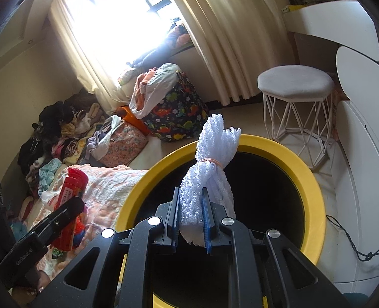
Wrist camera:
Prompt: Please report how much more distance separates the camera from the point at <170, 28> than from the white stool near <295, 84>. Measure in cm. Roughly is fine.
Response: 63 centimeters.

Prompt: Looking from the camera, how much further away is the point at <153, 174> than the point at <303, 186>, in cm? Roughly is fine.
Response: 13 centimeters.

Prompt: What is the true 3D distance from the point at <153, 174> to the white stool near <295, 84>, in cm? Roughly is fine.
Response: 55 centimeters.

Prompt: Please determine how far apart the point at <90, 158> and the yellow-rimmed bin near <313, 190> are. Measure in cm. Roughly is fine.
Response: 176 centimeters.

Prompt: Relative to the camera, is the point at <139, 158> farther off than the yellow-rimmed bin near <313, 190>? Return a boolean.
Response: True

